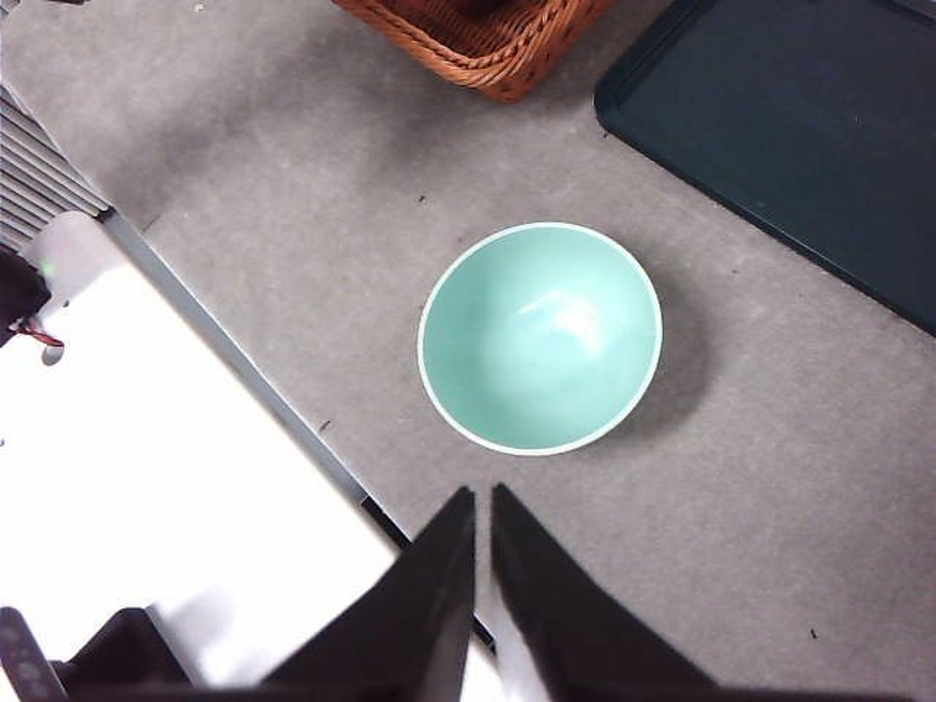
Q: If the left and right halves of the photo were swapped, would the part of the tray located at [805, 119] end up in the left half?
A: yes
Q: Within the frame, could more equal-width items be lined up side by side to the right of the tray located at [805, 119] than to its left?
A: no
